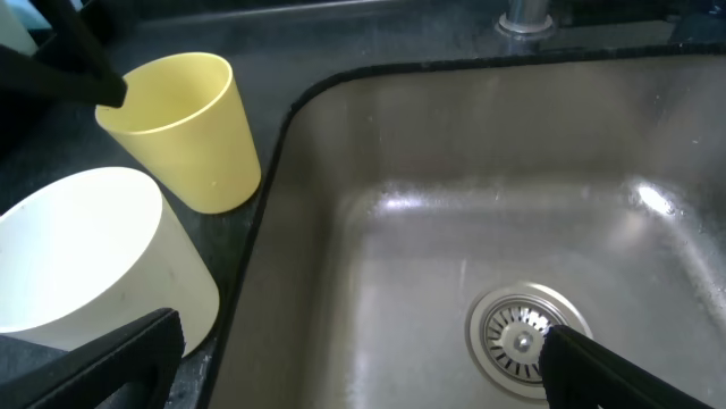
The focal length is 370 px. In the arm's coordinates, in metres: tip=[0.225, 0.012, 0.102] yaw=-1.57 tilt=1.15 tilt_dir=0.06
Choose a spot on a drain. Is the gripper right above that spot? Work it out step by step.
Drain: at (515, 312)
Spot straight below the gripper: below the picture
Gap right in the picture ≈ 0.120 m
Gap up in the picture ≈ 0.115 m
Picture right, in the arm's axes = (cos(yaw), sin(yaw)) = (cos(-1.57), sin(-1.57)) = (0.001, -1.000)
Picture up, in the arm's axes = (-sin(yaw), cos(yaw)) = (1.000, 0.001)
Move = gap right × picture right + gap up × picture up = 0.120 × (0.001, -1.000) + 0.115 × (1.000, 0.001) = (0.115, -0.120) m
Goal = tip + move = (0.225, 0.012) + (0.115, -0.120) = (0.340, -0.108) m
Distance to move = √(0.115² + (-0.120)²) = 0.166 m
Lined up (within 0.02 m)? 0.166 ≥ 0.02, so no
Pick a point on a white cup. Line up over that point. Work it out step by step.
White cup: at (102, 263)
Spot straight below the gripper: below the picture
Gap right in the picture ≈ -0.102 m
Gap up in the picture ≈ 0.030 m
Picture right, in the arm's axes = (cos(yaw), sin(yaw)) = (cos(-1.57), sin(-1.57)) = (0.001, -1.000)
Picture up, in the arm's axes = (-sin(yaw), cos(yaw)) = (1.000, 0.001)
Move = gap right × picture right + gap up × picture up = -0.102 × (0.001, -1.000) + 0.030 × (1.000, 0.001) = (0.030, 0.102) m
Goal = tip + move = (0.225, 0.012) + (0.030, 0.102) = (0.255, 0.114) m
Distance to move = √(0.030² + 0.102²) = 0.106 m
Lined up before moving (within 0.02 m)? 0.106 ≥ 0.02, so no
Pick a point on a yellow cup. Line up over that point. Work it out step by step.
Yellow cup: at (179, 126)
Spot straight below the gripper: below the picture
Gap right in the picture ≈ -0.102 m
Gap up in the picture ≈ 0.114 m
Picture right, in the arm's axes = (cos(yaw), sin(yaw)) = (cos(-1.57), sin(-1.57)) = (0.001, -1.000)
Picture up, in the arm's axes = (-sin(yaw), cos(yaw)) = (1.000, 0.001)
Move = gap right × picture right + gap up × picture up = -0.102 × (0.001, -1.000) + 0.114 × (1.000, 0.001) = (0.114, 0.102) m
Goal = tip + move = (0.225, 0.012) + (0.114, 0.102) = (0.339, 0.114) m
Distance to move = √(0.114² + 0.102²) = 0.153 m
Lined up before moving (within 0.02 m)? 0.153 ≥ 0.02, so no
